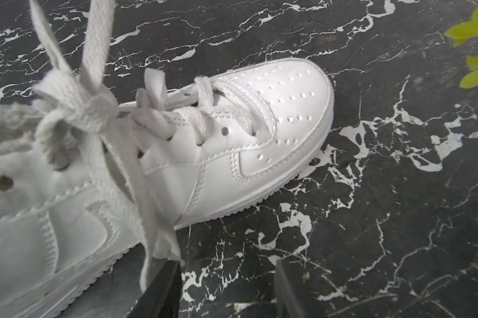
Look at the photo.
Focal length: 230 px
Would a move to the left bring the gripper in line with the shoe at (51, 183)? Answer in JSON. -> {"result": true}
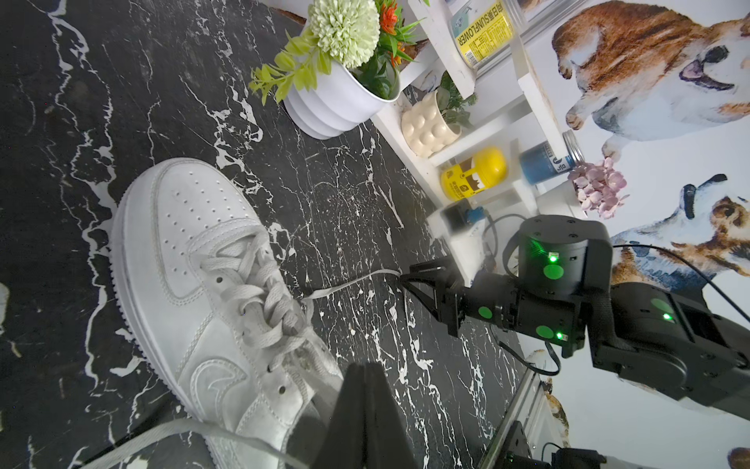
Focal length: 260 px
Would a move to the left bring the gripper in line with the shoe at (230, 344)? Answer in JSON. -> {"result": true}
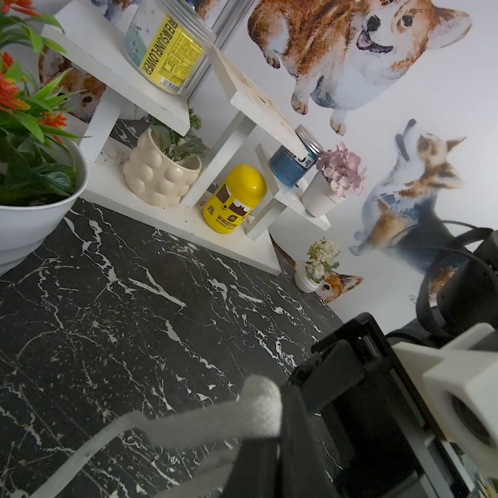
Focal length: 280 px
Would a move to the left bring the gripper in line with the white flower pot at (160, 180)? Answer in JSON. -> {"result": true}
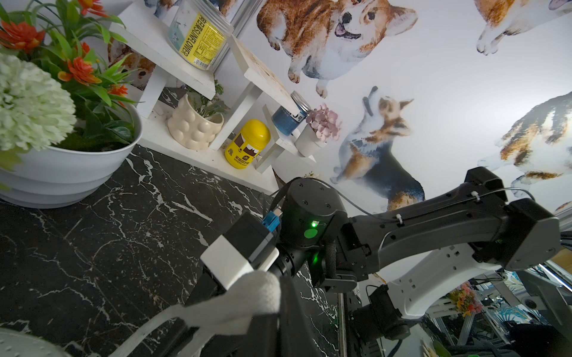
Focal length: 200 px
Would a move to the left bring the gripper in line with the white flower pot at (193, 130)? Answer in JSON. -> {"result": true}
